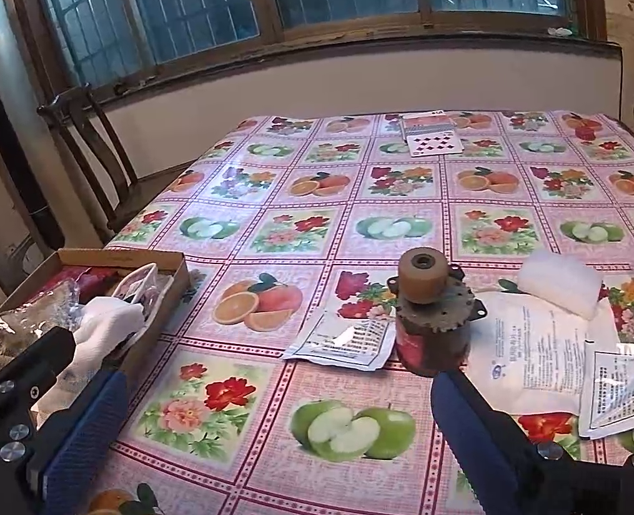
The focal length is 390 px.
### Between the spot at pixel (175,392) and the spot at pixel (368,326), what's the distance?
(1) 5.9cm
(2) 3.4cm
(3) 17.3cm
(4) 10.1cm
3

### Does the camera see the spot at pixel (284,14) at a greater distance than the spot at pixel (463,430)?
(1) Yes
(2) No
1

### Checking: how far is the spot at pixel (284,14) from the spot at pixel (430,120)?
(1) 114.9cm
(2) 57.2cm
1

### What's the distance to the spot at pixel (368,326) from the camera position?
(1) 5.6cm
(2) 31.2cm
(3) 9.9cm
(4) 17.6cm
2

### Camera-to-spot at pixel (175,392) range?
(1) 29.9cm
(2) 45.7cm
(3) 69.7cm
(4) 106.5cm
1

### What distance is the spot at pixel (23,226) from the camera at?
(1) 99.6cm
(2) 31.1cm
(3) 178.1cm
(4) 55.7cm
3

